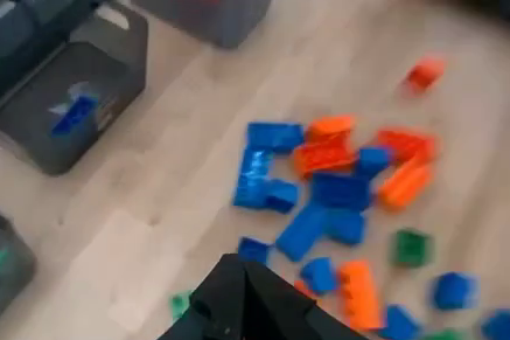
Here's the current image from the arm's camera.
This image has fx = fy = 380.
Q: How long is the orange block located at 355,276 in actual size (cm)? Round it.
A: 6 centimetres.
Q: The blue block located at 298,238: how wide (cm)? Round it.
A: 3 centimetres.
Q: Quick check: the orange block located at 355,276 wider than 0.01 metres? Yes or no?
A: Yes.
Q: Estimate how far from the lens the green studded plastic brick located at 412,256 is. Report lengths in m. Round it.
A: 0.39 metres.
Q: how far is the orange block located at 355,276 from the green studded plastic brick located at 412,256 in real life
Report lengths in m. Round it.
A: 0.08 metres.
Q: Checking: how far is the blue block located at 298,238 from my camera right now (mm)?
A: 388 millimetres.
